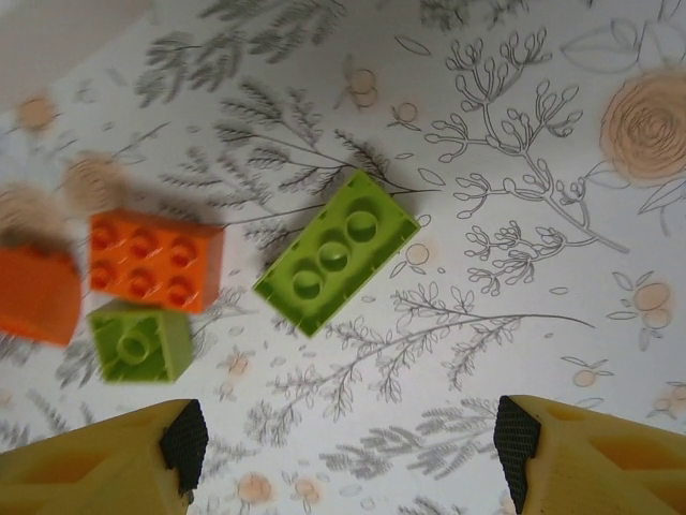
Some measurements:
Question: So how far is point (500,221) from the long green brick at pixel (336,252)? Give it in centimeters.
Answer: approximately 6.5 centimeters

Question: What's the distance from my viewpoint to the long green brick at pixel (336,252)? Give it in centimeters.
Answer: approximately 16.3 centimeters

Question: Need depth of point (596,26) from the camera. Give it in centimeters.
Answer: approximately 14.3 centimeters

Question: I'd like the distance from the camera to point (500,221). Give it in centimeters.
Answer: approximately 16.3 centimeters

